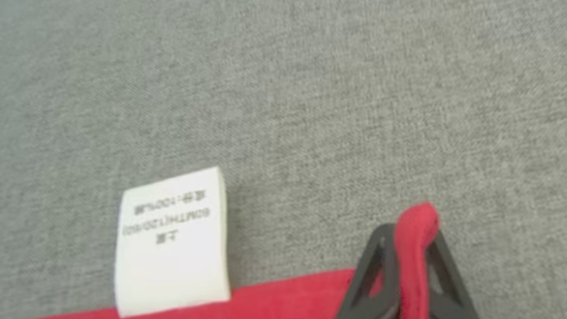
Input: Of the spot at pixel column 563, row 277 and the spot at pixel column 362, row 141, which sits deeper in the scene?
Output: The spot at pixel column 362, row 141
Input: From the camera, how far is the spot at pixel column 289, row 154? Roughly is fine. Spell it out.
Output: One hundred thirty-two millimetres
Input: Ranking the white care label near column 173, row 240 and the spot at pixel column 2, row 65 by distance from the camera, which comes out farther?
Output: The spot at pixel column 2, row 65
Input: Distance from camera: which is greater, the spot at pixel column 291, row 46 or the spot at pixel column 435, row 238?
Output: The spot at pixel column 291, row 46
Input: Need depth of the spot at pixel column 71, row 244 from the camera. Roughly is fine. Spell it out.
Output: One hundred forty-six millimetres
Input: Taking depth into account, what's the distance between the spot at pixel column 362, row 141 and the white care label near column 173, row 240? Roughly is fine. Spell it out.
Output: Fifty-three millimetres
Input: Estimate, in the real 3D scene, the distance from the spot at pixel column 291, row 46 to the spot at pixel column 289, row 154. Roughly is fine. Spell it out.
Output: Forty-two millimetres
